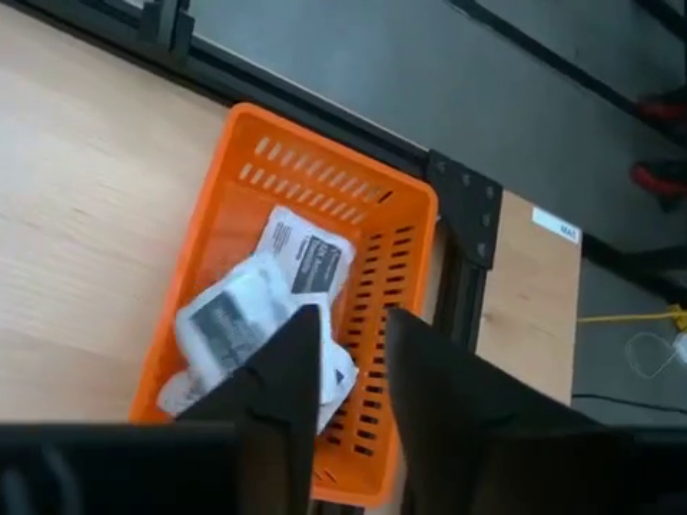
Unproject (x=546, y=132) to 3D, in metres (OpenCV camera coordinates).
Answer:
(0.596, -0.371, 1.422)

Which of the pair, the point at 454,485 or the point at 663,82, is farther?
the point at 663,82

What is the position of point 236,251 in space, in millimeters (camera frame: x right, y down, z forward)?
(-56, -3, 244)

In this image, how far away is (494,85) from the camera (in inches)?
53.80

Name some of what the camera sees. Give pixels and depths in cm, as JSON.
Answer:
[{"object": "orange basket", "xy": [231, 200], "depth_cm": 24.8}]

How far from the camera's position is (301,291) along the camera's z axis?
0.251 m

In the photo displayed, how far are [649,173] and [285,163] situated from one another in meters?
1.722

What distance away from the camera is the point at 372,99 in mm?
1151

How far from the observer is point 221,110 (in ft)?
0.888

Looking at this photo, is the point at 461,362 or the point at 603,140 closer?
the point at 461,362

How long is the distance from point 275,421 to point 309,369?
0.057 feet

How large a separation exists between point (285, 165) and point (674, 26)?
7.689ft

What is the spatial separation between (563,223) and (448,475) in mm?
338

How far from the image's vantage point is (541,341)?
333 mm

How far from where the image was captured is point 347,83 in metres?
1.127

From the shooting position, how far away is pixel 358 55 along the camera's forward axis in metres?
1.164

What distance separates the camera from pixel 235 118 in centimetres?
20.0

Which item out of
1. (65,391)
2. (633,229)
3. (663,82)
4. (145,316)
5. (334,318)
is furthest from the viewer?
(663,82)
